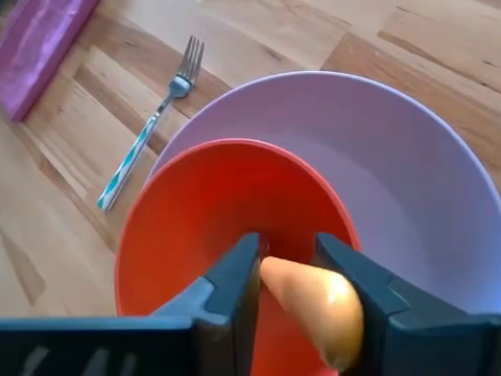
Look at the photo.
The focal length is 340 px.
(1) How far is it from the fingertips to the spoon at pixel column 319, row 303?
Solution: 3.7cm
